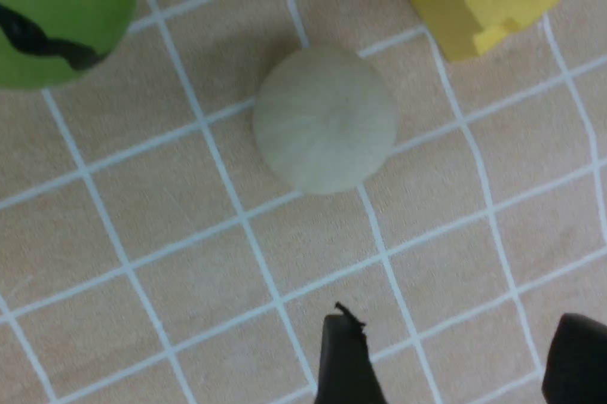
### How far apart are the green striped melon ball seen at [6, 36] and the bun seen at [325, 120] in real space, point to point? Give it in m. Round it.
About 0.11 m

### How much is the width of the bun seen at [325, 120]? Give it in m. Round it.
About 0.06 m

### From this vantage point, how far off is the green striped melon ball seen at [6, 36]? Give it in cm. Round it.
About 13 cm

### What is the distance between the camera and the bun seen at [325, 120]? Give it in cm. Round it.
About 21 cm

